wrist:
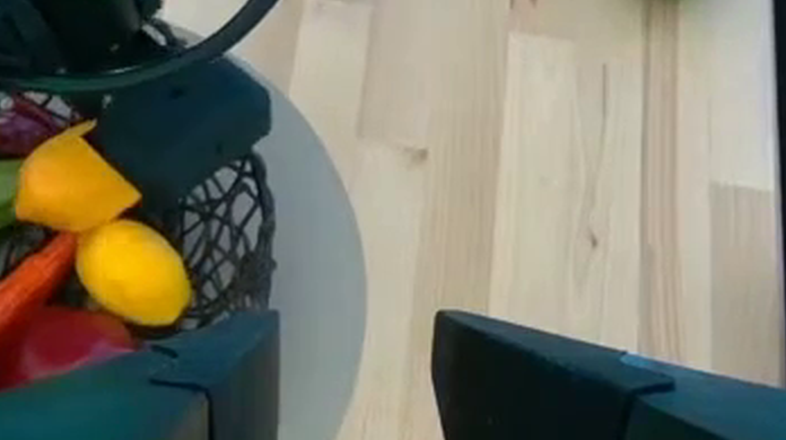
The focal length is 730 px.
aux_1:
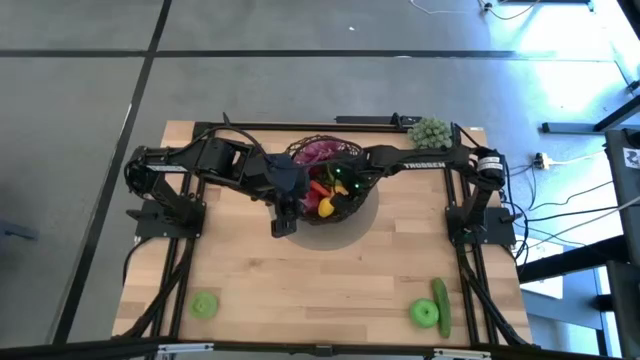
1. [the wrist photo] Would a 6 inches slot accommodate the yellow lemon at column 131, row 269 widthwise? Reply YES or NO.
YES
